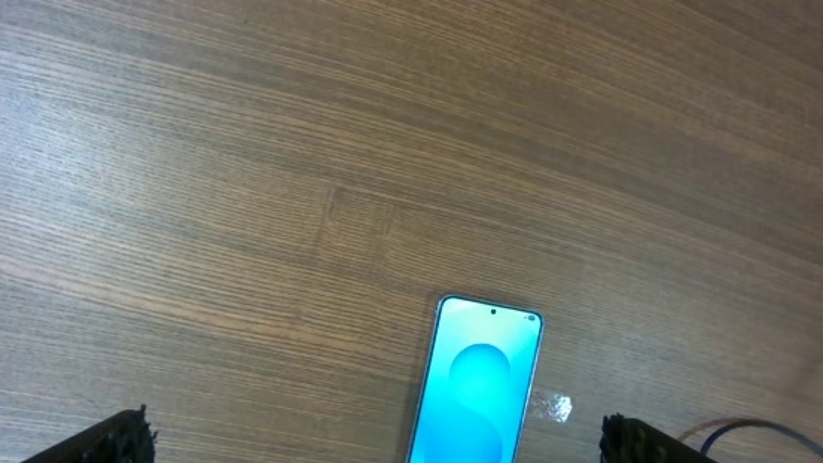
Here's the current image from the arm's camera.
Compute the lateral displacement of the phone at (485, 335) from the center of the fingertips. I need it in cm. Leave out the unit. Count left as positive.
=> -6.2
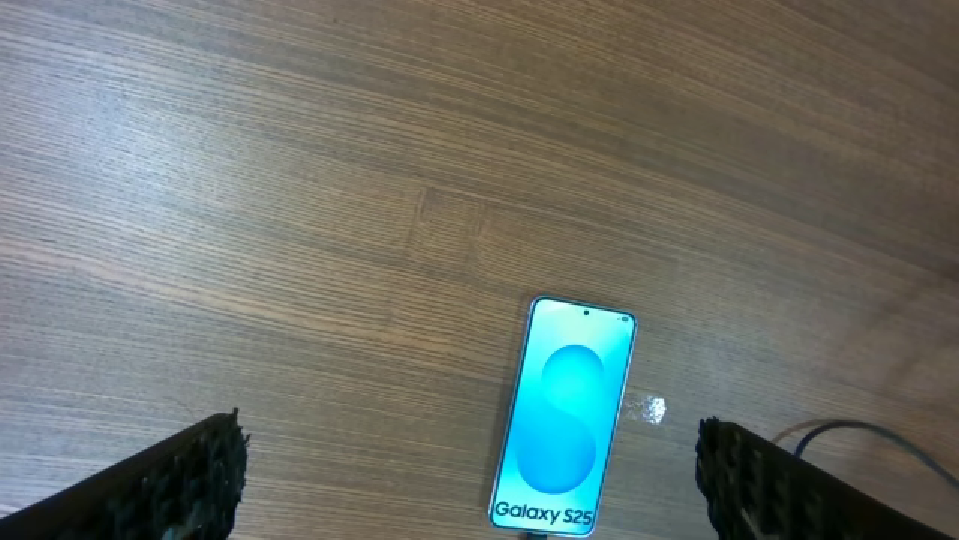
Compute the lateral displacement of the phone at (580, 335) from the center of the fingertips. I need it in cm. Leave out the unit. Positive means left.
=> -6.2
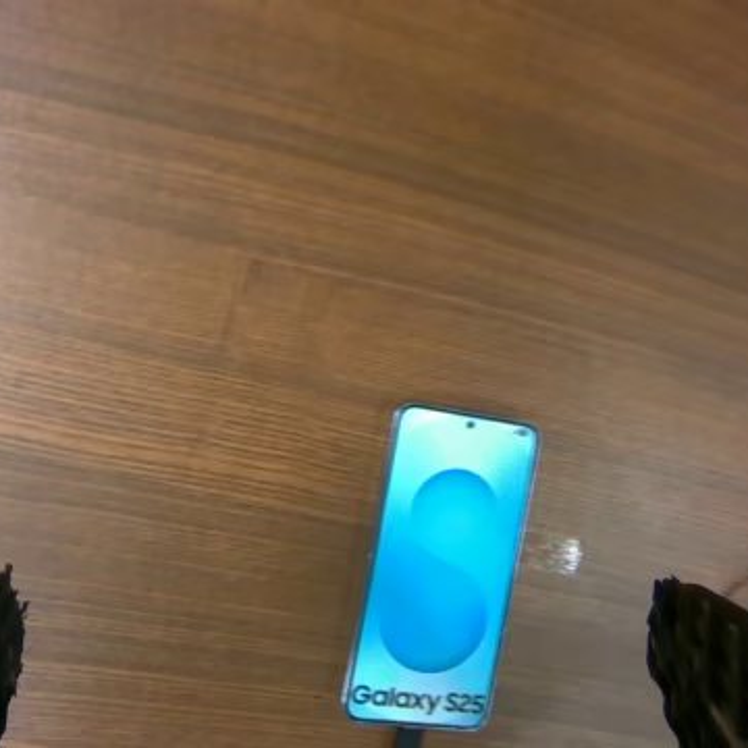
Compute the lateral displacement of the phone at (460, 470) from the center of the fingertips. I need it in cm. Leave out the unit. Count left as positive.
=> -5.1
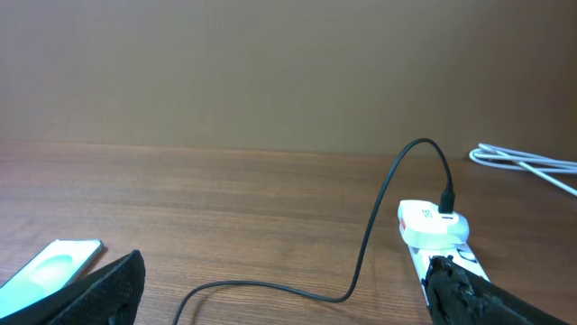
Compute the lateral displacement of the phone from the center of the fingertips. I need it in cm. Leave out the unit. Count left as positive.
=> 26.3
